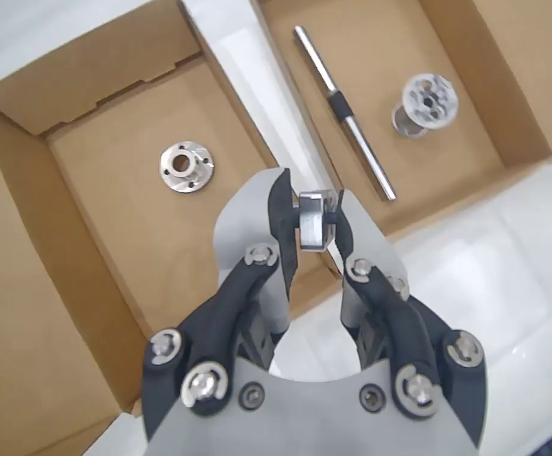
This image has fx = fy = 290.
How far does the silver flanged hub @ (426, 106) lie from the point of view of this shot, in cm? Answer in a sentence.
The silver flanged hub @ (426, 106) lies at roughly 25.8 cm from the camera.
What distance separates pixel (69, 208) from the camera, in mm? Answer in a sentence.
From the viewpoint of this photo, pixel (69, 208) is 303 mm away.
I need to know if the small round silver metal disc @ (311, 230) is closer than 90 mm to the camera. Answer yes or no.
No
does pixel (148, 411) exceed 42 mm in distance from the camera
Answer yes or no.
Yes
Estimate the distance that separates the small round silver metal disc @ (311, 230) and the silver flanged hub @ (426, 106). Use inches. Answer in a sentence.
The small round silver metal disc @ (311, 230) and the silver flanged hub @ (426, 106) sit about 8.7 in from each other.
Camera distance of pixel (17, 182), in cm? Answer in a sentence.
Pixel (17, 182) sits 26.3 cm from the camera.
